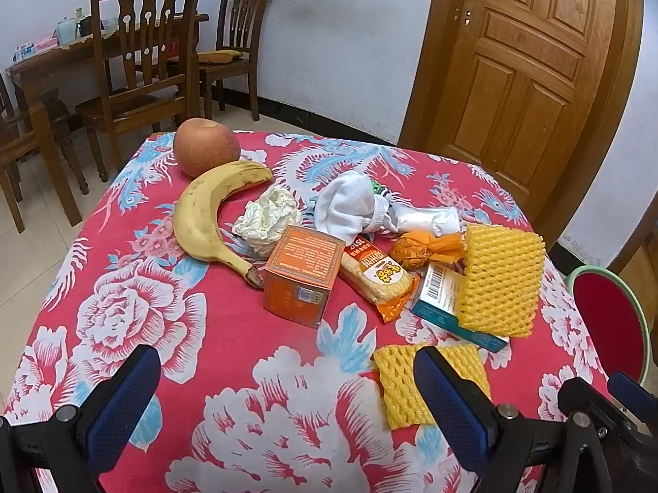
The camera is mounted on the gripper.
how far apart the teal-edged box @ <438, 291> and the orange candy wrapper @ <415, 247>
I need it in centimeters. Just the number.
4.7
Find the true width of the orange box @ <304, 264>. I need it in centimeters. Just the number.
4.3
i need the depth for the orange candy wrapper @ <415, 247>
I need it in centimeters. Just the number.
24.8
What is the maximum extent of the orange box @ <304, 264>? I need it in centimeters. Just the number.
6.5
